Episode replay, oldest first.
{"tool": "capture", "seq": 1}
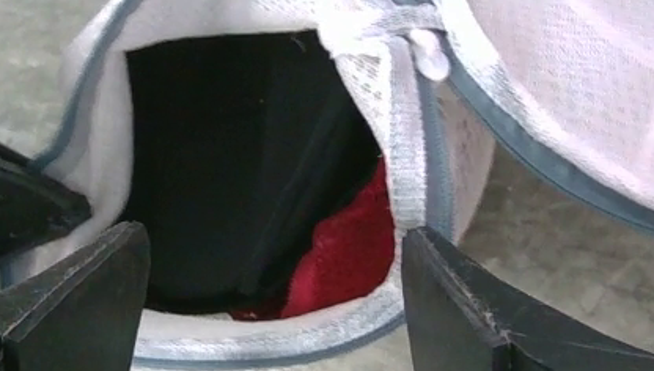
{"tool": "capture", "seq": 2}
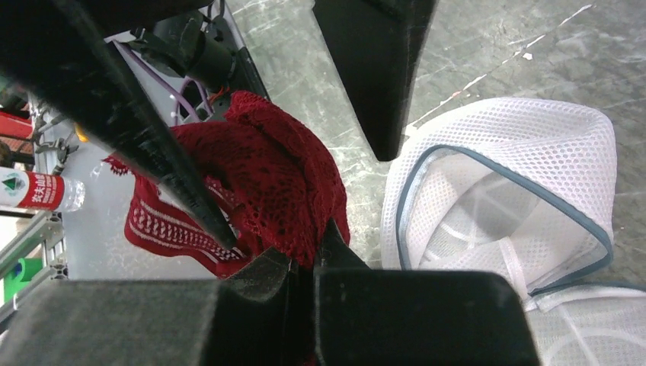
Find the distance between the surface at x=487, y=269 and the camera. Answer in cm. 25.5 cm or so.
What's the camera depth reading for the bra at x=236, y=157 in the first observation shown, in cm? Its depth is about 24.1 cm.
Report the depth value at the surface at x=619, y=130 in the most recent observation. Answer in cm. Estimated at 26.4 cm.
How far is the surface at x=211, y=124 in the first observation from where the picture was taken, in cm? I'd estimate 24.4 cm.
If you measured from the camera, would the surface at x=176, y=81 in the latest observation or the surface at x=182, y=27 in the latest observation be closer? The surface at x=182, y=27 in the latest observation, it seems.
